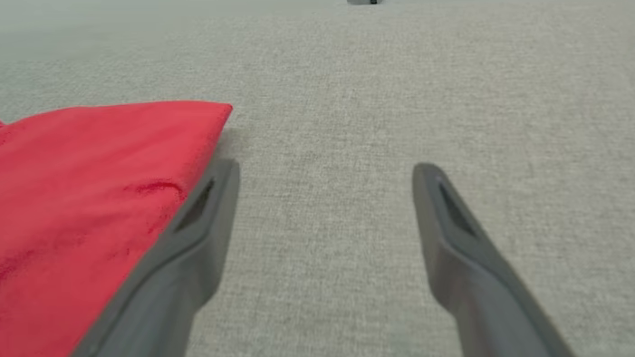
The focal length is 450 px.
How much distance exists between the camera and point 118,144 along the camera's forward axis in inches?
8.00

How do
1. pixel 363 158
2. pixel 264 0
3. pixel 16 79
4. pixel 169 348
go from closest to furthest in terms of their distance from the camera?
pixel 169 348 < pixel 363 158 < pixel 16 79 < pixel 264 0

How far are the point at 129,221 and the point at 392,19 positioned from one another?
0.255 m

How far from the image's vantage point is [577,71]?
0.817 ft

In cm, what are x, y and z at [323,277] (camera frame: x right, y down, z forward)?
(0.2, 3.8, 17.2)

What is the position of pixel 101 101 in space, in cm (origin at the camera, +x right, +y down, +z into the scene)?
(-14.4, -5.1, 29.6)

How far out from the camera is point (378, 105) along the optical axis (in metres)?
0.247

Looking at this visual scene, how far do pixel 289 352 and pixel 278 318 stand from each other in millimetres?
13

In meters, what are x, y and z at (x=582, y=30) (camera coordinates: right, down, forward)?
(0.177, -0.099, 0.286)

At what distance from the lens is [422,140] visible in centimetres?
21.9

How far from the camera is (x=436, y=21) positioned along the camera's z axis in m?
0.331

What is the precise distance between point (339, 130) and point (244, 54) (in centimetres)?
12.7

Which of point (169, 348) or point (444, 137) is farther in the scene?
point (444, 137)

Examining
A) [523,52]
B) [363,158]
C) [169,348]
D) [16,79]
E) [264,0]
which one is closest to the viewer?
[169,348]

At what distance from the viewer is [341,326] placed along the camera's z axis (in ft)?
0.517

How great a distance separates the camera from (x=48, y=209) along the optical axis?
0.180m

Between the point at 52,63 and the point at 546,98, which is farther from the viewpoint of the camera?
the point at 52,63

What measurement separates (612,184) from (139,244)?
0.193 m

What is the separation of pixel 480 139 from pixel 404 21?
0.162m

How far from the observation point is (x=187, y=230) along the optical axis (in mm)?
85

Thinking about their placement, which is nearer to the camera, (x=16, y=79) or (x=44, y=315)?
(x=44, y=315)

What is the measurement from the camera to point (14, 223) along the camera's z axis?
0.177 metres
